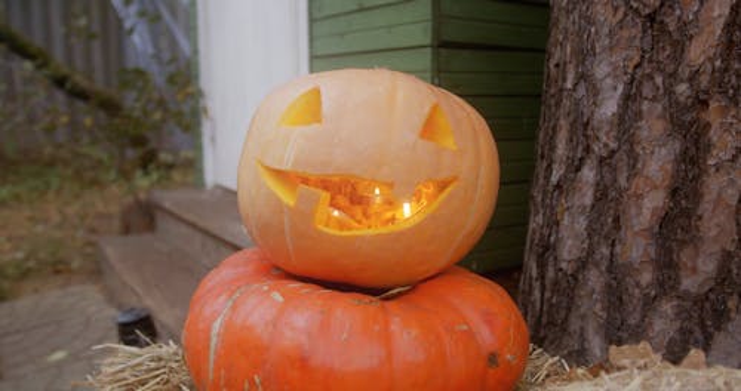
What is the depth value of the carved triangular eye near <437, 129>? Answer in a sentence.
The range from the camera to the carved triangular eye near <437, 129> is 88.9 cm.
Of pixel <488, 40> and the orange pumpkin near <366, 176>, which has the smaller depth? Answer in a sentence.
Looking at pixel <488, 40> and the orange pumpkin near <366, 176>, the camera sits closer to the orange pumpkin near <366, 176>.
Range to pixel <701, 225>? Answer in a sentence.
Seen from the camera, pixel <701, 225> lies at a depth of 88.4 cm.
Please tell me the depth of pixel <387, 176> as seen from the camera. Tell me briefly.
The distance from the camera to pixel <387, 176> is 84.0 cm.
Find the distance between pixel <476, 193> and the camera. Answer in a sentence.
From the viewpoint of this photo, pixel <476, 193> is 89.2 cm away.
Not the pixel distance, the real one: how far is the orange pumpkin near <366, 176> from the carved triangular eye near <437, 129>? Answer in a sentence.
The Euclidean distance from the orange pumpkin near <366, 176> to the carved triangular eye near <437, 129> measures 10.4 cm.
